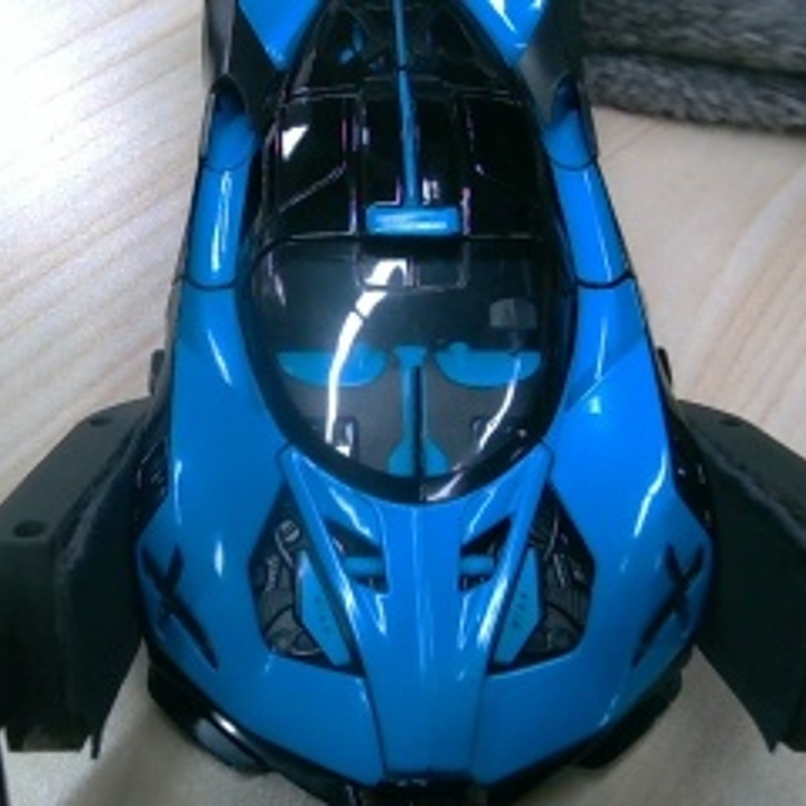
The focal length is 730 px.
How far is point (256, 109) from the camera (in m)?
0.096
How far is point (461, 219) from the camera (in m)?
0.082
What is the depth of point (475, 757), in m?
0.067
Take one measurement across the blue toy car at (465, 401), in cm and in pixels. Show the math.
Real span: about 5.7 cm
Endpoints: (156, 401), (669, 401)
Span in pixels = 669 - 156 = 513 px
